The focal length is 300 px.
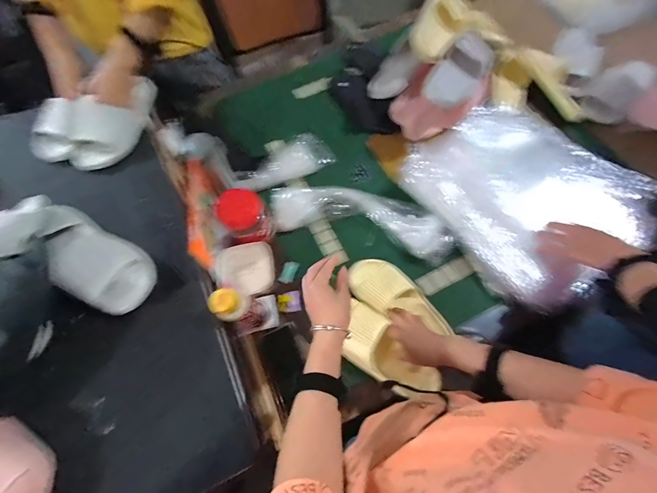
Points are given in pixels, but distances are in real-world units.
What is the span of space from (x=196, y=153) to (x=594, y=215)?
0.831 m

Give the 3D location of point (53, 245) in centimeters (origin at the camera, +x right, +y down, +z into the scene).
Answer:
(-45.0, -0.1, 49.1)

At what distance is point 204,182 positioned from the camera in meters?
0.560

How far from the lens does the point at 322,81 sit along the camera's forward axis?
87.7 cm

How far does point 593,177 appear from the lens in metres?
0.675

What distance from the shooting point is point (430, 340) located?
1.672 feet

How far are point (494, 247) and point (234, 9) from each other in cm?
131.8

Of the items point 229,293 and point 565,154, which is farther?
point 565,154

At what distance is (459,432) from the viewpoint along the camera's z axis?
0.990ft

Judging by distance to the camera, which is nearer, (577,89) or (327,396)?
(327,396)

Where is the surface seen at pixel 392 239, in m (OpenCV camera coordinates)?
(0.147, -0.017, 0.683)

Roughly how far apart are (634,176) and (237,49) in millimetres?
1422

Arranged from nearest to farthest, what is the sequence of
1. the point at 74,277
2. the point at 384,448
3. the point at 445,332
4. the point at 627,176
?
1. the point at 384,448
2. the point at 74,277
3. the point at 445,332
4. the point at 627,176

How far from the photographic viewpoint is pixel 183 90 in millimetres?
895

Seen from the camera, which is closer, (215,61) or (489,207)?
(489,207)

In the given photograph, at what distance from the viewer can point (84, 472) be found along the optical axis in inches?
18.81

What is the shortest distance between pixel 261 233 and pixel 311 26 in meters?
1.042

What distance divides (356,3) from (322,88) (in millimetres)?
646

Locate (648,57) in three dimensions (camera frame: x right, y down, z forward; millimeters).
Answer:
(1231, -726, 1153)

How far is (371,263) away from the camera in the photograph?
646 mm

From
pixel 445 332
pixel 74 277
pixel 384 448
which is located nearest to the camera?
pixel 384 448

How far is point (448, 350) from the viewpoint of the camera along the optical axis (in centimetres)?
47.9

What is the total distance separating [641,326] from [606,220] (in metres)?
0.276
